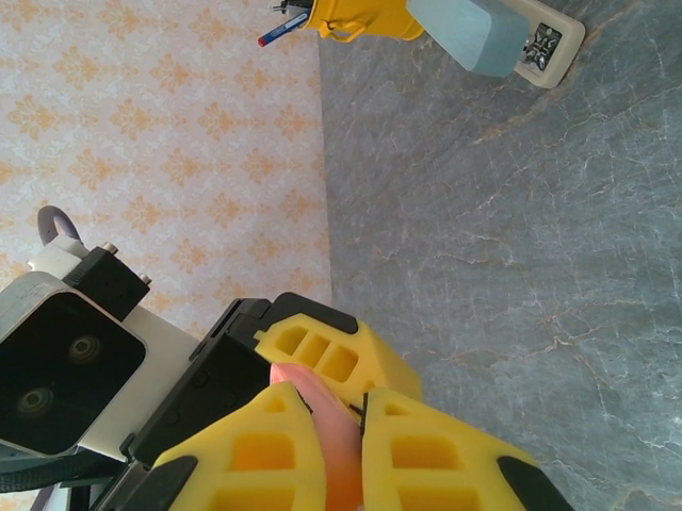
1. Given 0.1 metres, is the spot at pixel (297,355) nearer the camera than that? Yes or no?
no
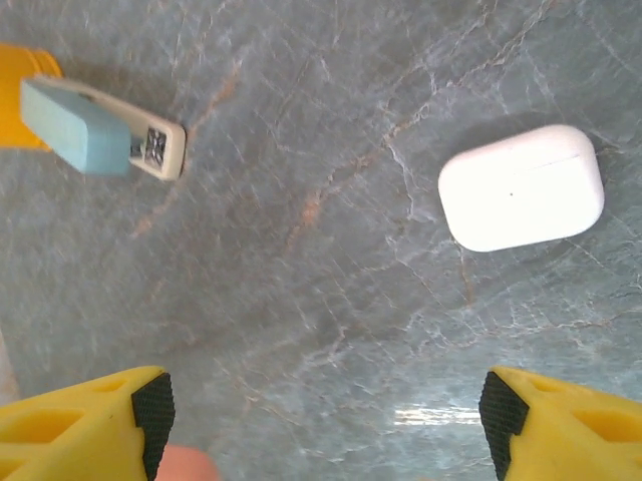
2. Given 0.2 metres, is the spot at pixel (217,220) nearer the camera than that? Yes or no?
no
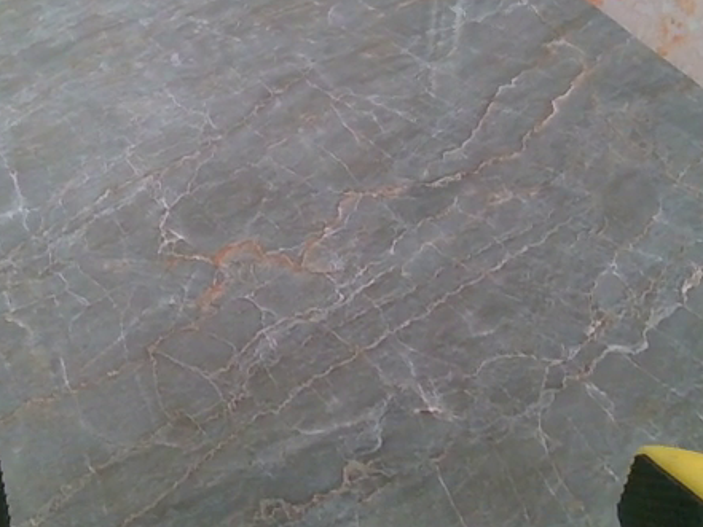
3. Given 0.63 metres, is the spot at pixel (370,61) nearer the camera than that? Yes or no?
yes
